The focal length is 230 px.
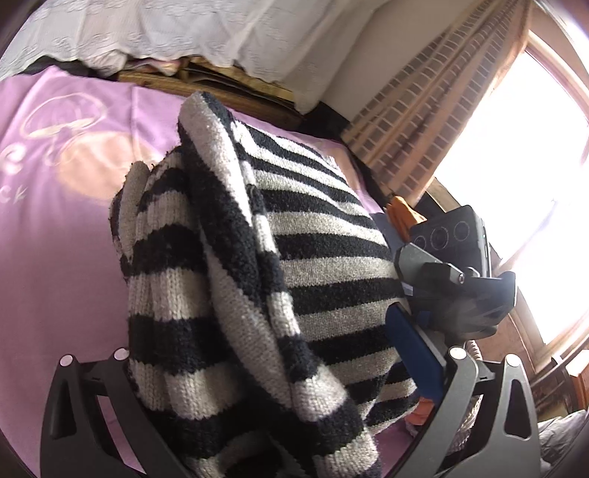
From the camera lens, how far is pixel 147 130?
0.884ft

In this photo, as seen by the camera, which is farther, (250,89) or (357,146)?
(357,146)

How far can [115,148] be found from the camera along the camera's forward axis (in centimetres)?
20.7

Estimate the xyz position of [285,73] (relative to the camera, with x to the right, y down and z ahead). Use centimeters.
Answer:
(-2.7, -55.8, 62.8)

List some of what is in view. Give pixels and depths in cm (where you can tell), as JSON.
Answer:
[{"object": "checked curtain", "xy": [424, 119], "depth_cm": 59.9}, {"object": "purple bedsheet", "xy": [50, 239]}, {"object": "black-and-white striped knit sweater", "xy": [278, 280]}]

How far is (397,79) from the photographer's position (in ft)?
2.094

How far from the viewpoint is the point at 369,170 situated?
0.728m

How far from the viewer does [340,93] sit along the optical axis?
0.791 meters

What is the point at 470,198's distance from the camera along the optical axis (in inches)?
30.39

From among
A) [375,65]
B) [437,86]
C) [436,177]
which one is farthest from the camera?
[436,177]

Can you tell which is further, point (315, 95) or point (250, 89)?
point (315, 95)

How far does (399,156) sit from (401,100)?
20.0 cm

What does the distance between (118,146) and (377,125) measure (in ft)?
2.377

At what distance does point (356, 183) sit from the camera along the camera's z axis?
0.638m

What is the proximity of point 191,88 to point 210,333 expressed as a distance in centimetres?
66.3

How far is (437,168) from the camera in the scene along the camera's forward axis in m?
0.615

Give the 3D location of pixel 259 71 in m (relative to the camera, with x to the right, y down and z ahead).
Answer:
(-0.101, -0.506, 0.554)

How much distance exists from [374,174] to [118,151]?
71.6 centimetres
